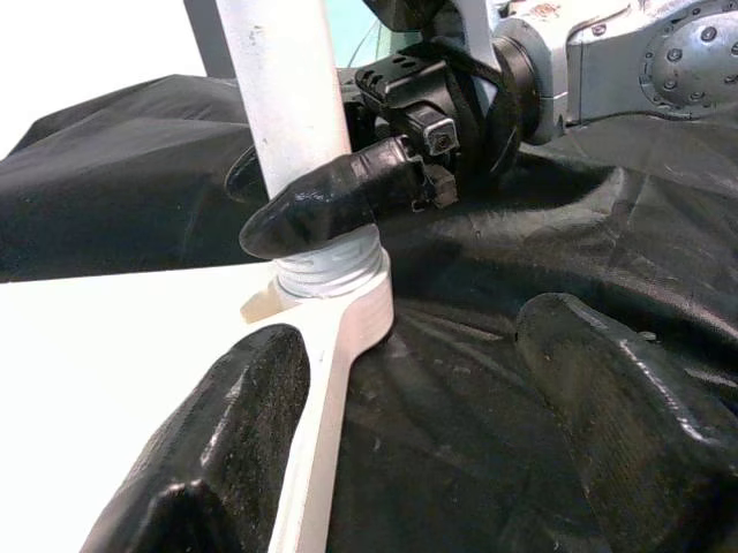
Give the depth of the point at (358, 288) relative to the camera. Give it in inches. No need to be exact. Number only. 9
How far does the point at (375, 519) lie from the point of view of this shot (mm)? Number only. 178
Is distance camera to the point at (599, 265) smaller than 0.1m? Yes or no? no
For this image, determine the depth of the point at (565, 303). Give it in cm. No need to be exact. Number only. 9
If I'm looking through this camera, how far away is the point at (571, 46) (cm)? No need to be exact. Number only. 20
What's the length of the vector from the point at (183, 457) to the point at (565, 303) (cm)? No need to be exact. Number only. 7
